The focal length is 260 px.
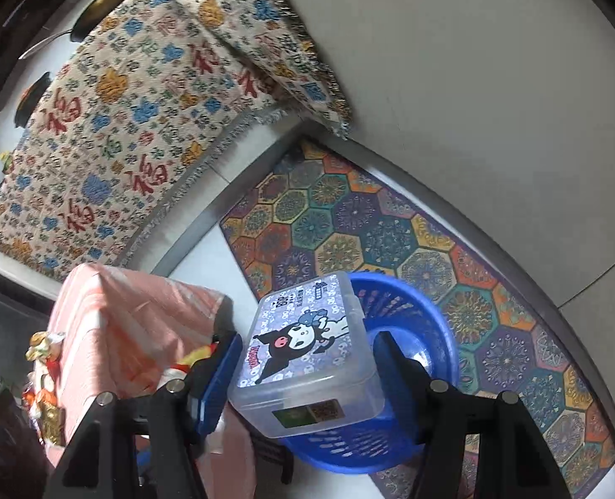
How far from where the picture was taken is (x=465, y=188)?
371mm

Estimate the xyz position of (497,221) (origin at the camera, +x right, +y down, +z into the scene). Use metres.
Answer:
(0.313, -0.052, 0.338)

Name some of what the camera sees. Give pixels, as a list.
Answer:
- blue basket (433, 324)

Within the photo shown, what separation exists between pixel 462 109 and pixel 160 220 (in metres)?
0.86

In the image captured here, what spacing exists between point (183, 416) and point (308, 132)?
961 millimetres

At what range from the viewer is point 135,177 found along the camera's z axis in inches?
23.89

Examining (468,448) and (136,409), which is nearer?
(136,409)

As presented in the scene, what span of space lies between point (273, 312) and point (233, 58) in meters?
0.67

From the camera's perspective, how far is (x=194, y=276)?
33.83 inches

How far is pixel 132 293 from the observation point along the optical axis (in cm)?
35.1

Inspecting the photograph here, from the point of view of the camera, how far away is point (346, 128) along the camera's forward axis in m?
0.54

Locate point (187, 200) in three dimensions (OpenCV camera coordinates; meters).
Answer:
(-0.401, -0.167, 0.785)

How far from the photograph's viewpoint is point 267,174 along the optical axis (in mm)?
916

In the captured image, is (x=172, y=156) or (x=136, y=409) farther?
(x=172, y=156)

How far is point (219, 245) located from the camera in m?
0.87

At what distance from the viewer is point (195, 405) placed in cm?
6.7

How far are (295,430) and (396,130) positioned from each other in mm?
487

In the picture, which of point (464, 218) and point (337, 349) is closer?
point (337, 349)
